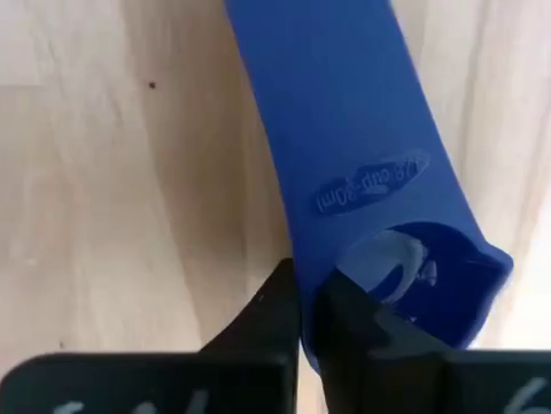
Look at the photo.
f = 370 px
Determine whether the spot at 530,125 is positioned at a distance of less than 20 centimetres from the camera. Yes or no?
yes
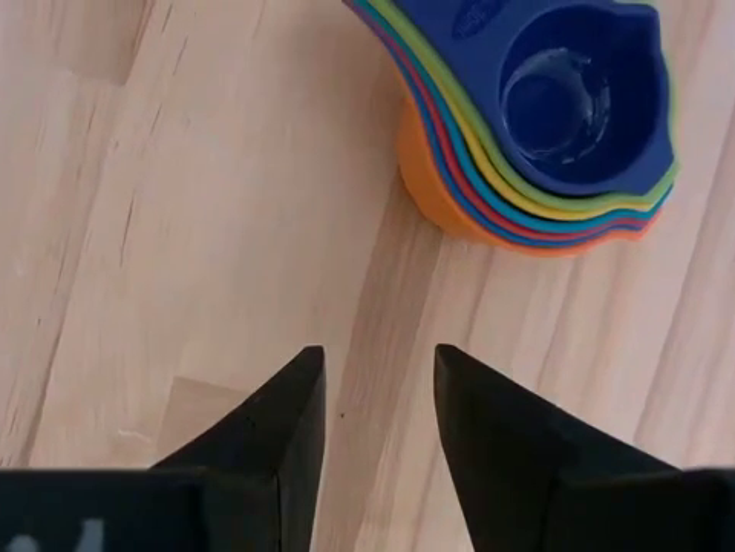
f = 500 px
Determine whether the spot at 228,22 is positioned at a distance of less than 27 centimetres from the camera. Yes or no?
yes
